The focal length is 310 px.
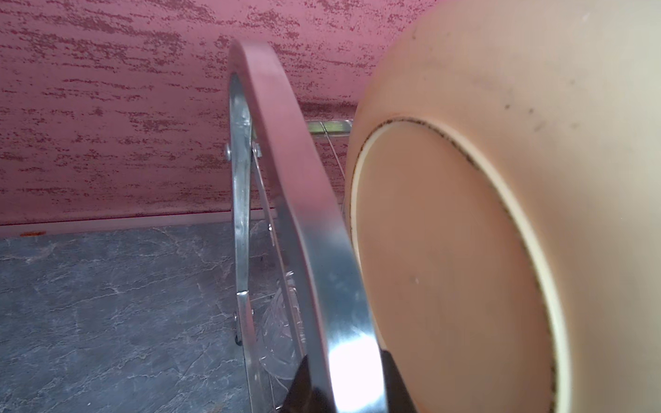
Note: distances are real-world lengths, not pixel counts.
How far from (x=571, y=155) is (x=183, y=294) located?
49.1 centimetres

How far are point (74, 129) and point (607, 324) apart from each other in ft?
1.64

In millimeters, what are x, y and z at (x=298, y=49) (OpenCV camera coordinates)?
(-38, -176, 370)

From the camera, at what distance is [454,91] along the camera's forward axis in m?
0.08

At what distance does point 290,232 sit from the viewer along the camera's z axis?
0.07 meters

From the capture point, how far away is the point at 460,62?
0.08 m

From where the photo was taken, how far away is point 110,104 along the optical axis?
14.73 inches

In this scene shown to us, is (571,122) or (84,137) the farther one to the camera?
(84,137)

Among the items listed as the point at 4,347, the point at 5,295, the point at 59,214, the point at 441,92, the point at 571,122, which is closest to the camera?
the point at 571,122

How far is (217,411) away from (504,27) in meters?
0.45

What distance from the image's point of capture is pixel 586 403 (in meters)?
0.07

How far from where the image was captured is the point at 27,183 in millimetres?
435

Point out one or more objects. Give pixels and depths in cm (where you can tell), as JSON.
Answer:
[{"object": "clear tumbler", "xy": [278, 329]}, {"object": "arched steel handle", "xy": [290, 183], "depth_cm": 7.7}]

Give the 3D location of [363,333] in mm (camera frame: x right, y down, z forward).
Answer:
(7, 25, 67)

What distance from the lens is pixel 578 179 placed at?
0.06 meters

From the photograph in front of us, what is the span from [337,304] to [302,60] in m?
0.37

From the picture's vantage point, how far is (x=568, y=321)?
67 millimetres

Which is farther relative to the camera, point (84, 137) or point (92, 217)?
point (92, 217)
